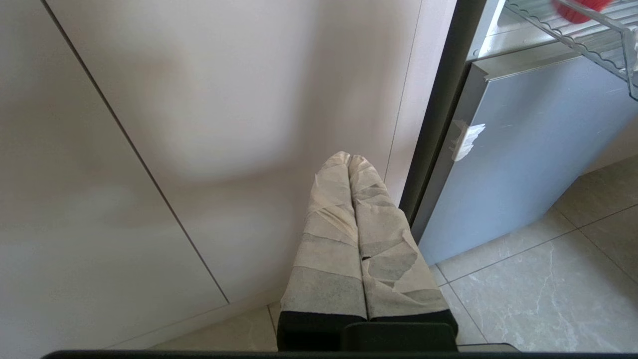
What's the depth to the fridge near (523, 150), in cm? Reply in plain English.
The distance from the camera to the fridge near (523, 150) is 76 centimetres.

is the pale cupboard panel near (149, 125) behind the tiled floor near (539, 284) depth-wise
no

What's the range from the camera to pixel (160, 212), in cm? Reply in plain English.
From the viewpoint of this photo, pixel (160, 212) is 56 centimetres away.

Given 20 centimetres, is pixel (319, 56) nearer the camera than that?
no

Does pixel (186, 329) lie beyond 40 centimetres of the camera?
yes

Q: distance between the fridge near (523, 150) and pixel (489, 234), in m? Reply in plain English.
The direct distance between the fridge near (523, 150) and pixel (489, 234) works out to 0.45 metres.

